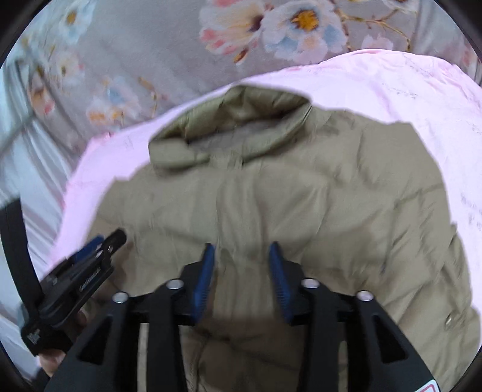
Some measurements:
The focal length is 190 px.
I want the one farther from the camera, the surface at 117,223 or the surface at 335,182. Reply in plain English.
The surface at 117,223, it's more distant.
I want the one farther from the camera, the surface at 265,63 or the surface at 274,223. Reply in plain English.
The surface at 265,63, it's more distant.
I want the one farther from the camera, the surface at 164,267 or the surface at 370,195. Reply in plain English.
The surface at 164,267, it's more distant.
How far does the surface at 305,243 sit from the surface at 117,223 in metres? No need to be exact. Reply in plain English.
It comes to 0.27 m.
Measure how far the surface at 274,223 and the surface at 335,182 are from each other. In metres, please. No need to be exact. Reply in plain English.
Roughly 0.07 m.
